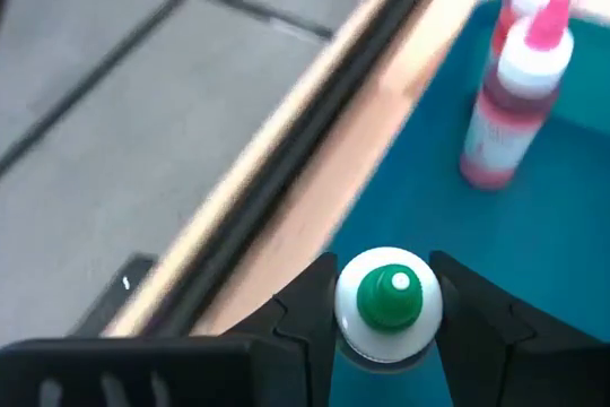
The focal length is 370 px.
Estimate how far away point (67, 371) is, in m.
0.04
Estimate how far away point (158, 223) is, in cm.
113.6
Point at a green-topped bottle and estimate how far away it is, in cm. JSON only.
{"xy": [388, 300], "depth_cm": 7.9}
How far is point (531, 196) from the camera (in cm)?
23.0
